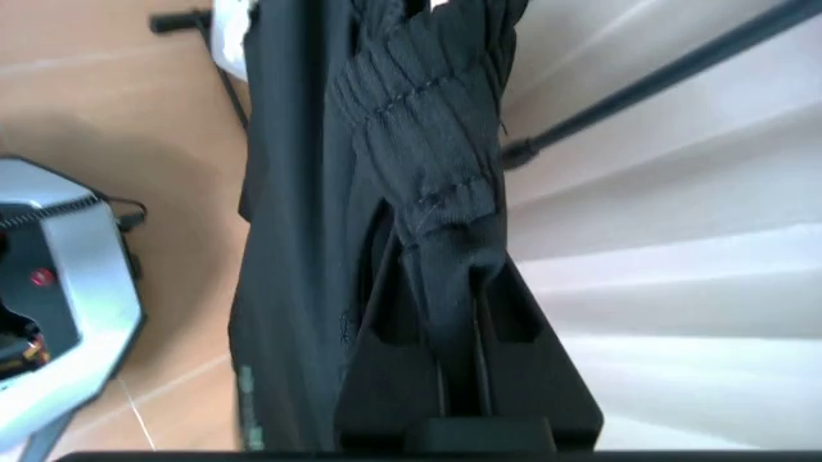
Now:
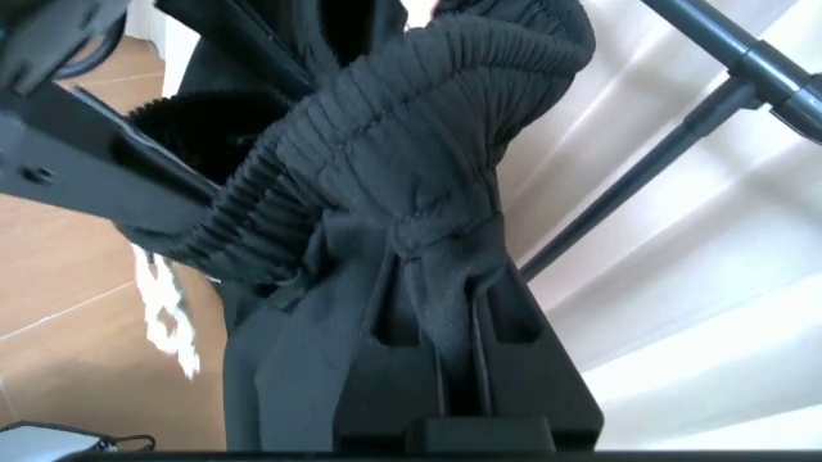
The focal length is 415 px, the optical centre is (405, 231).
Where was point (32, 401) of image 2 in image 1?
[30, 143]
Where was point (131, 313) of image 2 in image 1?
[136, 85]
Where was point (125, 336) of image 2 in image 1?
[128, 107]
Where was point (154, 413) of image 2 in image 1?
[149, 188]
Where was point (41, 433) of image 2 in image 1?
[35, 170]
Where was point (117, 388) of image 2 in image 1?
[114, 154]
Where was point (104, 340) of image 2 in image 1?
[104, 103]
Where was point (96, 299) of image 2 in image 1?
[97, 58]
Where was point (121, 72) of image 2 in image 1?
out of view
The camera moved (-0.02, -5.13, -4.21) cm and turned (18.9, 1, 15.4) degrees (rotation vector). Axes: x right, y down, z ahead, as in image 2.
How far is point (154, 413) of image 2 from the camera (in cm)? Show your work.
Match in image 1: (149, 188)
Lens distortion: small
Without the rotation = (149, 188) rotated by (-18.9, -1, -15.4) degrees = (143, 402)
Shift in x = 143 − 154 = -11 px
Pixels from centre = 143 − 405 = -262 px
Depth = (focal length × move right − pixels from centre × move ahead) / shift = (415 × (-0.02) − (-262) × (-4.21)) / (-11) = (-8.3 − 1103.02) / (-11) = -1111.32 / (-11) = 101.0 cm
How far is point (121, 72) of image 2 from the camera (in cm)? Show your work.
Match in image 1: out of view, so can't triangulate
Estimated depth ≈ 155.1 cm
